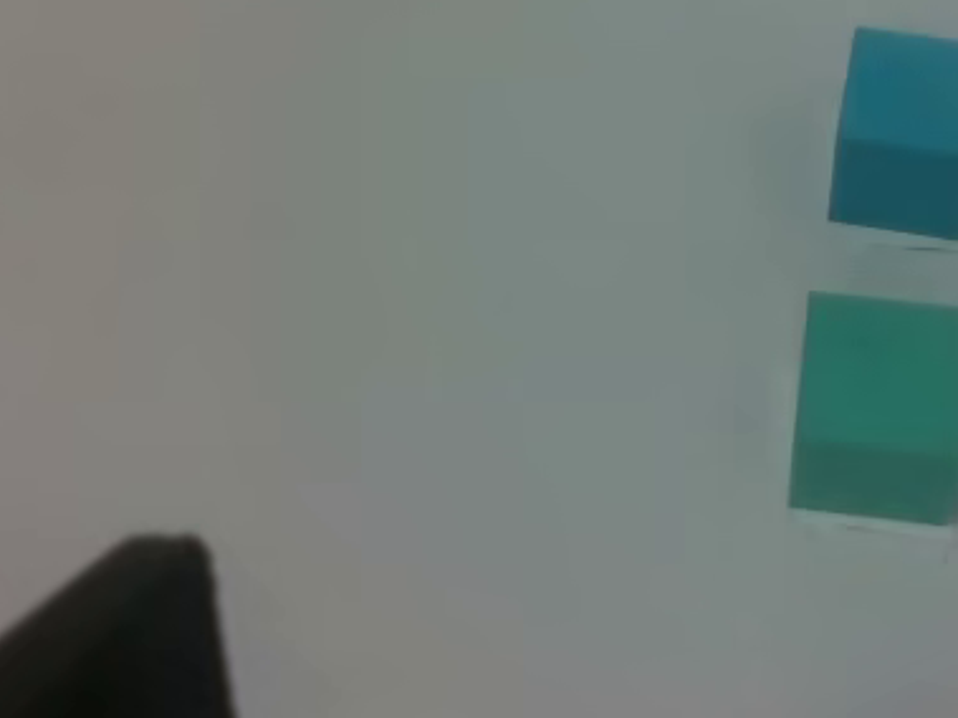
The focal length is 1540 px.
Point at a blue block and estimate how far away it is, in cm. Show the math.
Pixel: (916, 130)
Edges: (904, 231), (931, 38)
Size in pixels = sqrt((931 - 904)**2 + (231 - 38)**2) = 195 px
True size ~ 5.4 cm
Distance = focal length * true size / size in pixels = 1540 * 5.4 / 195 = 42.6 cm
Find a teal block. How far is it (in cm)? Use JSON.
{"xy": [885, 403], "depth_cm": 36.1}
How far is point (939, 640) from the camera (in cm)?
36.4
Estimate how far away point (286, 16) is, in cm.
49.0
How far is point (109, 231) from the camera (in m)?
0.437
